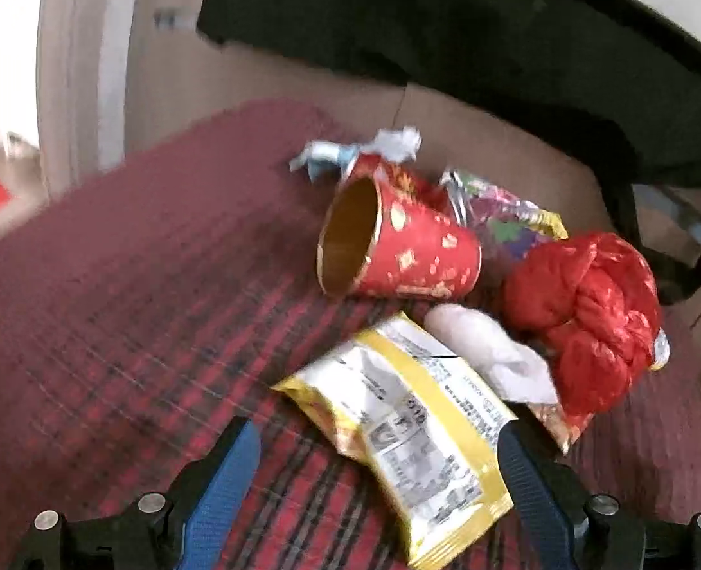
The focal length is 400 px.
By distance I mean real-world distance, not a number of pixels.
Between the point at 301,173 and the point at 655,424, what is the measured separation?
1.216 ft

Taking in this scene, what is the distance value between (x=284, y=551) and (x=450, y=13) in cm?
43.2

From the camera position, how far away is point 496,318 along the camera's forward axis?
259mm

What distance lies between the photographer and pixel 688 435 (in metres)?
0.213

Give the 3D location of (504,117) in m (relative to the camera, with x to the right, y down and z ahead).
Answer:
(0.156, -0.177, 0.361)

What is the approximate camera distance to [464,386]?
0.161 meters

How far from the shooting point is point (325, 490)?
147 mm

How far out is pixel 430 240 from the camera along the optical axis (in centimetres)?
21.1

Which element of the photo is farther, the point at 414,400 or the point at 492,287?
the point at 492,287

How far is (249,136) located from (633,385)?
423 millimetres

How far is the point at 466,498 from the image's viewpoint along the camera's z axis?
131 millimetres

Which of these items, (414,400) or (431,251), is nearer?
(414,400)

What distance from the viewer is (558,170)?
0.364 m

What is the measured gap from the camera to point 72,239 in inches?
8.80

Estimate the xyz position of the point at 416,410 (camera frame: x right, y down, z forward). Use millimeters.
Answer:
(26, 49, 149)

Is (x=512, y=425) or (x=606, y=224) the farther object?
(x=606, y=224)

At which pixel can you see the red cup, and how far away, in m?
(401, 249), 0.200 m

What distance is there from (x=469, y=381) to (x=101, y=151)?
2.370ft
